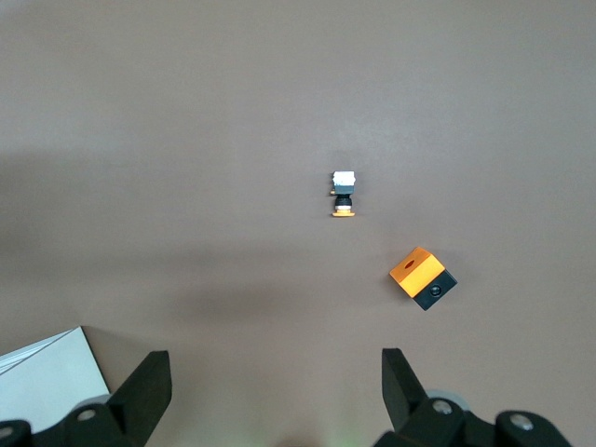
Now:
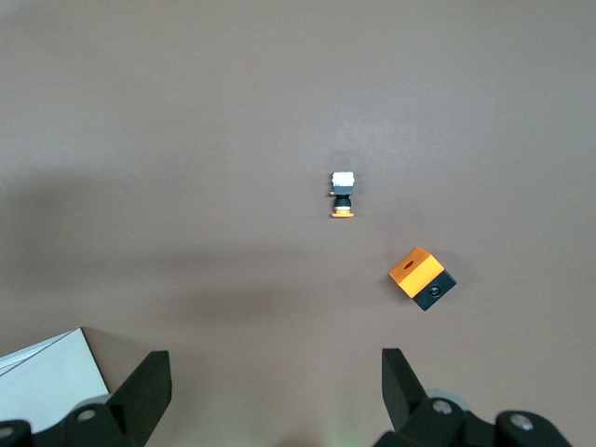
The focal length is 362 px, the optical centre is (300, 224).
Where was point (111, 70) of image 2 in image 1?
[111, 68]
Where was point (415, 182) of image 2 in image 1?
[416, 181]
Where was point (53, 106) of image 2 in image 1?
[53, 105]
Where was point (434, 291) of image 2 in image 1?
[435, 290]
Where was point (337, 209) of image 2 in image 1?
[338, 208]
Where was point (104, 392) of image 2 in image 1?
[105, 392]
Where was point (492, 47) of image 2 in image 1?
[493, 46]
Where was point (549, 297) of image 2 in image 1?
[550, 297]
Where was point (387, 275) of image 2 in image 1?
[388, 274]
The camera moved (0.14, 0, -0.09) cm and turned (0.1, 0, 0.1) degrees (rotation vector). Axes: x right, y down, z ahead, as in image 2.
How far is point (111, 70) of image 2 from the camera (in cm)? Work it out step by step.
Same point in image 1: (111, 68)
Lens distortion: small
With the camera's turn undone = (111, 68) rotated by (-0.1, 0, -0.1) degrees = (111, 69)
Shift in y = 69 - 70 = -1 px, too small to triangulate
Depth by eye ~ 62.4 cm
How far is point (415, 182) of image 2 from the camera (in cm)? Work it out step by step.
Same point in image 1: (416, 181)
Lens distortion: small
With the camera's turn undone = (416, 181) rotated by (-0.1, 0, -0.1) degrees = (416, 181)
Shift in x = 416 - 415 = 1 px, too small to triangulate
Depth by eye ~ 63.2 cm
